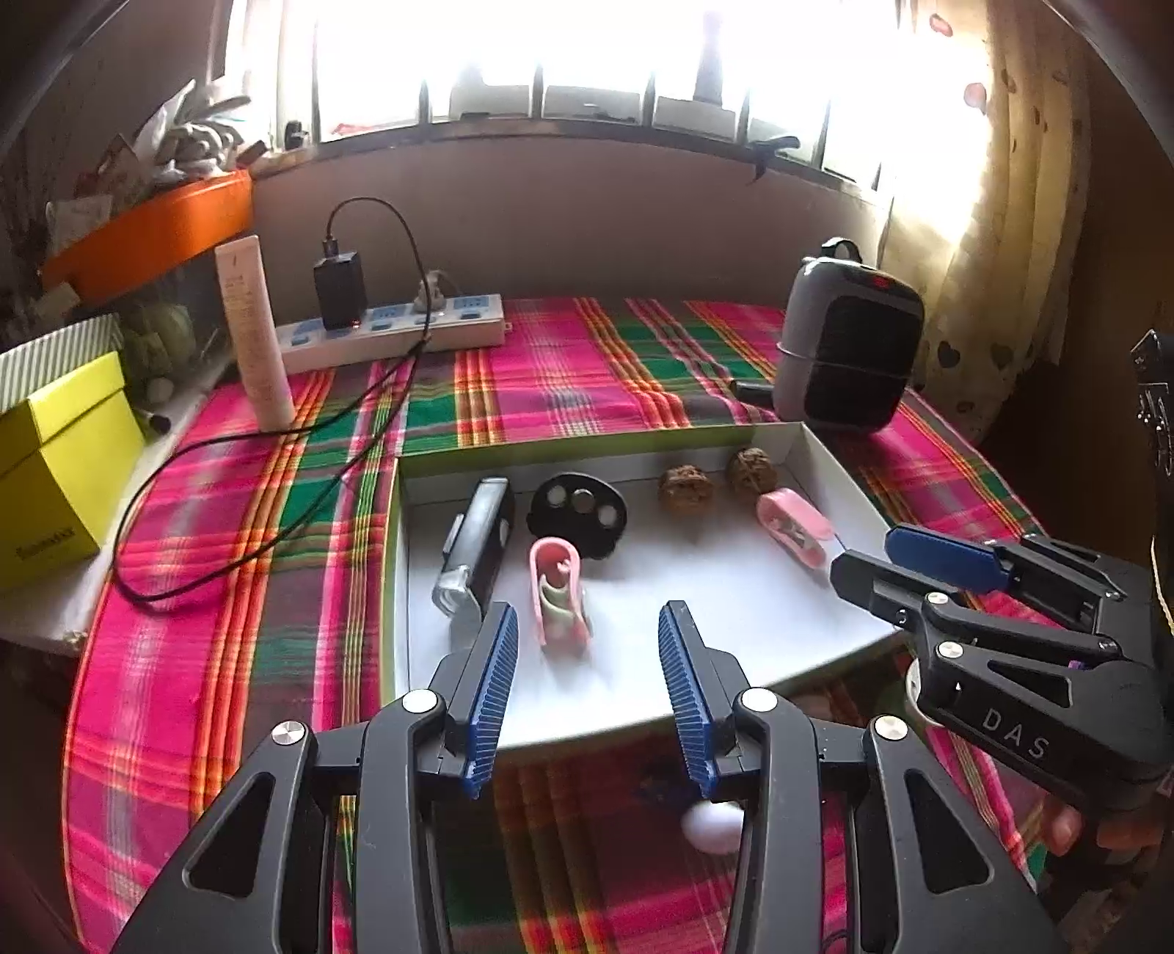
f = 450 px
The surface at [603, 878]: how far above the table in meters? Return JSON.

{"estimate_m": 0.000}

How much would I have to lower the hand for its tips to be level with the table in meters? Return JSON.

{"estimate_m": 0.058}

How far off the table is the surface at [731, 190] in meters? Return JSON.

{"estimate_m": 0.146}

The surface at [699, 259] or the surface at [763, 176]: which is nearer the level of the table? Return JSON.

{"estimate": "surface at [699, 259]"}

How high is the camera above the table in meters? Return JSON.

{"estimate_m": 0.174}

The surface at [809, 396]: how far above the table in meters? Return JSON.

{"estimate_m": 0.036}

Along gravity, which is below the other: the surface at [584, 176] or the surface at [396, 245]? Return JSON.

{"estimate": "surface at [396, 245]"}

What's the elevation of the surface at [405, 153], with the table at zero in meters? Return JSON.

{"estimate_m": 0.180}

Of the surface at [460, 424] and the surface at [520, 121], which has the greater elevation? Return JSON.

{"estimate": "surface at [520, 121]"}

